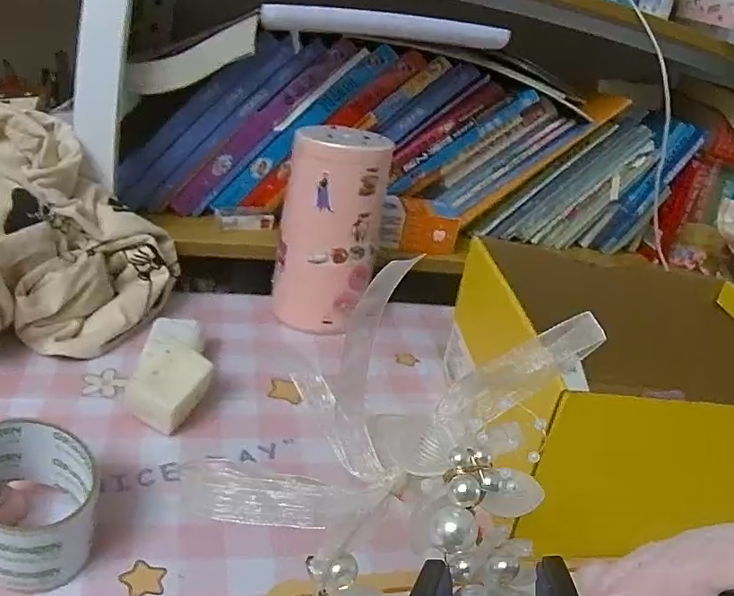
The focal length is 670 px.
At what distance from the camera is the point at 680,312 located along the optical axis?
54.4 centimetres

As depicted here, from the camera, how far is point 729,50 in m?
0.60

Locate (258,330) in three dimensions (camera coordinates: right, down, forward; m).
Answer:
(-0.093, 0.026, 0.571)

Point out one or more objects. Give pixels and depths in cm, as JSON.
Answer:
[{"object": "yellow box", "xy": [687, 456], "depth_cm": 33.8}, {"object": "tape roll", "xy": [26, 503], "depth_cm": 35.2}]

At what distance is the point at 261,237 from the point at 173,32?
0.34m

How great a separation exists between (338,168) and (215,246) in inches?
6.70

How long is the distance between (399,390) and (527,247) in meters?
0.15

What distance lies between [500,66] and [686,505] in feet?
1.59

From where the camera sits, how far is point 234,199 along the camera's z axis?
0.68 meters

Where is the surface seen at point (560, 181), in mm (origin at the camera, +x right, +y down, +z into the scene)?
(213, -136, 730)

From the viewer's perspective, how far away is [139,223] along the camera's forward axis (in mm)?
558

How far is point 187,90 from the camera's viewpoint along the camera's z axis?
0.64 meters

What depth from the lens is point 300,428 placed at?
456 millimetres

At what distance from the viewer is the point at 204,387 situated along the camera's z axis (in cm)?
45.1

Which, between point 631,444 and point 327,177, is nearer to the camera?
point 631,444

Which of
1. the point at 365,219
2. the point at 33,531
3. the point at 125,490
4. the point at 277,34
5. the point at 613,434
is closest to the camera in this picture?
the point at 33,531

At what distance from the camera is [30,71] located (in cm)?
76.1

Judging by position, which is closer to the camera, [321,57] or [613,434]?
[613,434]
